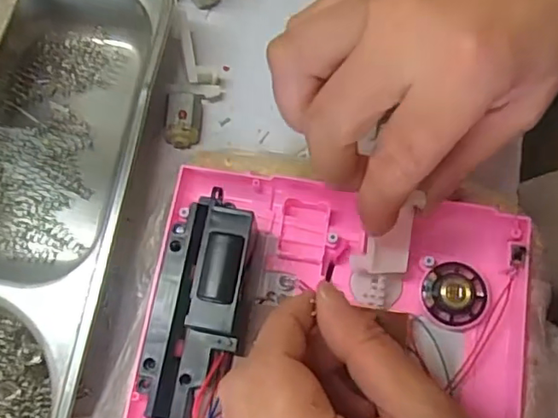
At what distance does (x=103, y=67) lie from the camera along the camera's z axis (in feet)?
1.04

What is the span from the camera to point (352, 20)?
0.19m

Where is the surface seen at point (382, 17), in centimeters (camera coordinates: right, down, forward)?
(3.5, -6.4, 18.9)

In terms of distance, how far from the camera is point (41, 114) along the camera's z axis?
309 millimetres

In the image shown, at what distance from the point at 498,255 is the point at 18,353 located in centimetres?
21.9

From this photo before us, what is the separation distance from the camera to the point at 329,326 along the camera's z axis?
0.20 metres

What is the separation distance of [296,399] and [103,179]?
0.18 m

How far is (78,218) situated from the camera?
0.29 meters

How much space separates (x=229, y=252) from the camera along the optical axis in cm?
22.7

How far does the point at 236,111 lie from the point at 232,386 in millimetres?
172

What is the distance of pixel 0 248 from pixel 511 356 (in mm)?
250

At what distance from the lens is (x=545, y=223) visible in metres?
0.40

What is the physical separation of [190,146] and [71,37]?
0.305 ft

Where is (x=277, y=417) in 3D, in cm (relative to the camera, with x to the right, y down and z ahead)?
(0.0, 6.4, 17.2)

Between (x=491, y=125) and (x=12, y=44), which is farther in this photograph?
(x=12, y=44)

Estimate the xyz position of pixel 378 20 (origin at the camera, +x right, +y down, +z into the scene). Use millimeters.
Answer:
(33, -64, 190)

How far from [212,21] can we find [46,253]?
163mm

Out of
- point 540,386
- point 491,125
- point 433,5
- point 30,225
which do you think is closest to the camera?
point 433,5

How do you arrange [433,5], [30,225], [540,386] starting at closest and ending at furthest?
[433,5], [540,386], [30,225]

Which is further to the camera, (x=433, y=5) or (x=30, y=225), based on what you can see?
(x=30, y=225)

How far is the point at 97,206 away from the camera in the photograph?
29.6cm

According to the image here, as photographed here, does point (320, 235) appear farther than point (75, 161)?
No

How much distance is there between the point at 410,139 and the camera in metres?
0.19
